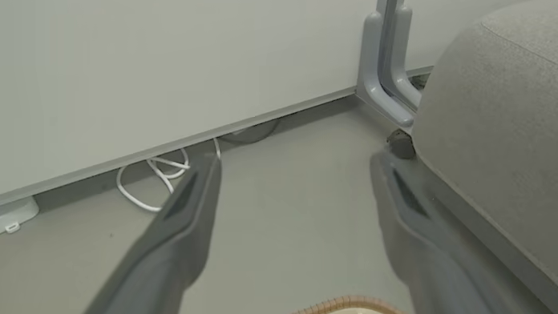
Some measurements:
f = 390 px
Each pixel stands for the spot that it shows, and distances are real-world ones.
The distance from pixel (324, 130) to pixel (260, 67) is 229 mm.
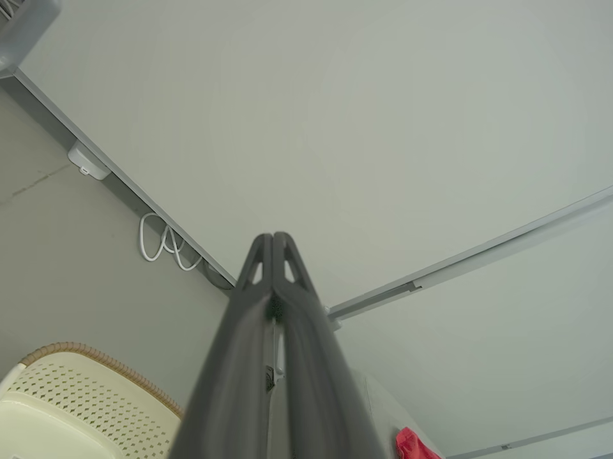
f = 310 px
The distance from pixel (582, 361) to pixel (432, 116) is 1074 mm.
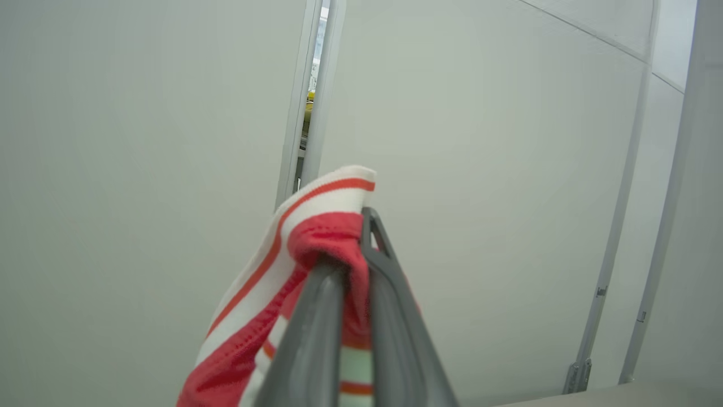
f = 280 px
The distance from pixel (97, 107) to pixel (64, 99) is 49 mm.
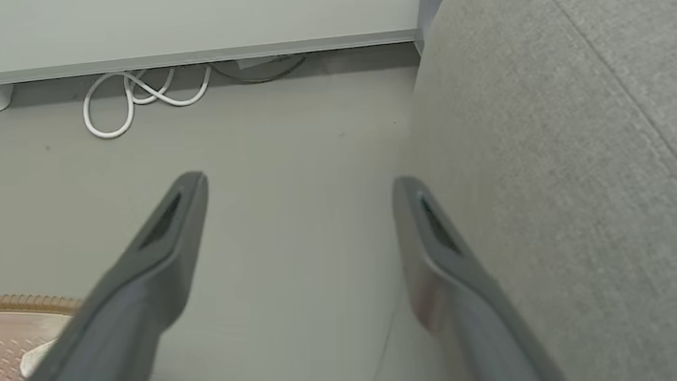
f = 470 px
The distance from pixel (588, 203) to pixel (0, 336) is 411 mm.
